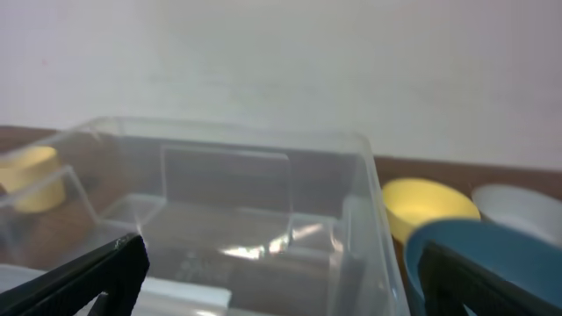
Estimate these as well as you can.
For the blue cup located at <506, 251> to get to the yellow cup located at <26, 168>, it must be dragged across the image to the left.
The gripper is, relative to the small yellow plastic bowl located at <422, 202> in this image, on the left.
The answer for where the blue cup located at <506, 251> is vertically in the image relative to the yellow cup located at <26, 168> is down.
The answer for where the blue cup located at <506, 251> is vertically in the image relative to the small yellow plastic bowl located at <422, 202> is down.
